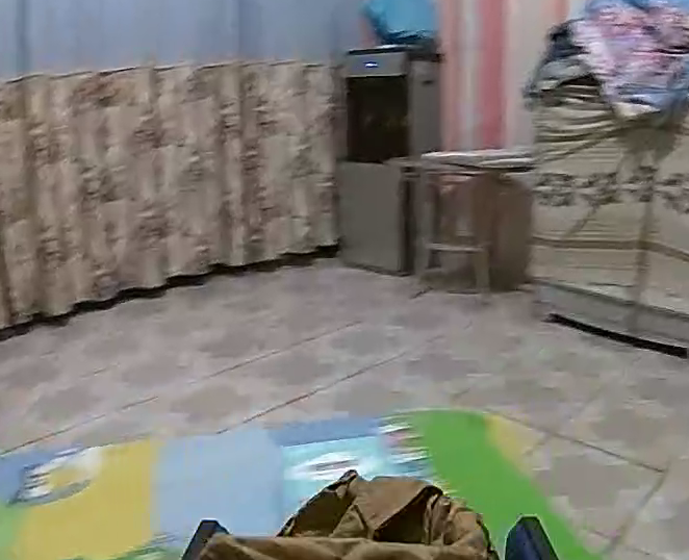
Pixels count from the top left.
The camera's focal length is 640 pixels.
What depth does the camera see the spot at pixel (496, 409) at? It's roughly 62.8 inches from the lens.
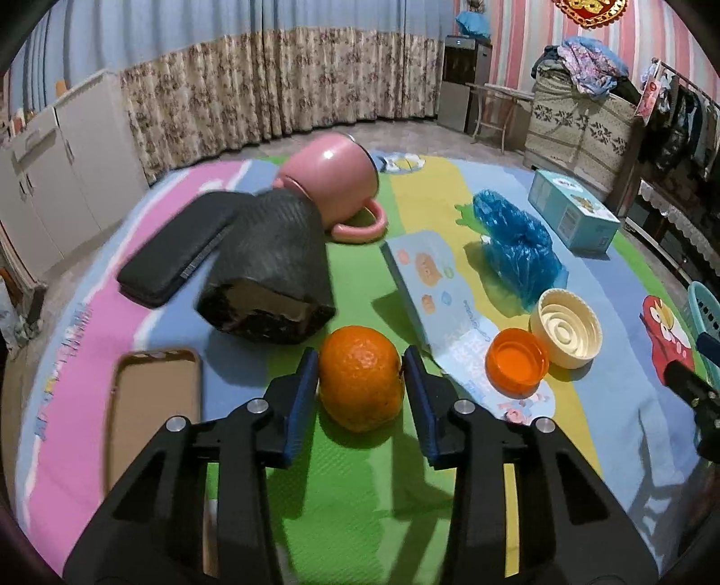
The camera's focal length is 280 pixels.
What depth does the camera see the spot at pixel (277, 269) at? It's roughly 4.7 inches from the lens.
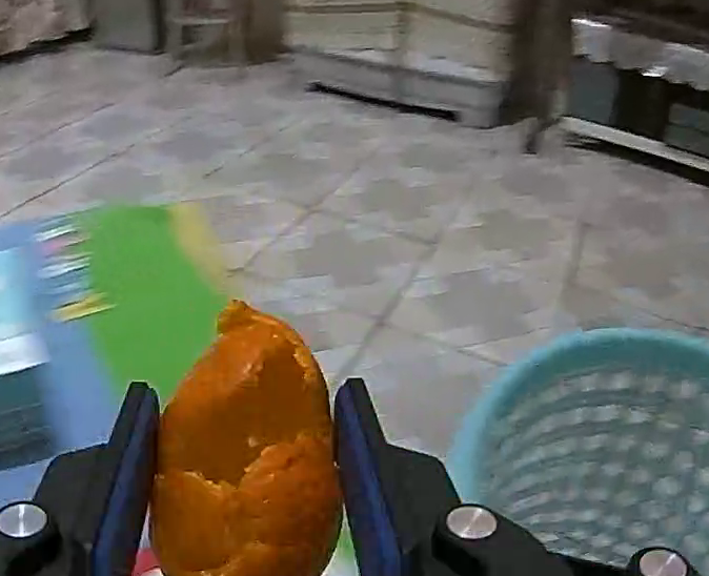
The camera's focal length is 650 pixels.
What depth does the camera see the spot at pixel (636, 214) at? It's roughly 63.0 inches from the lens.
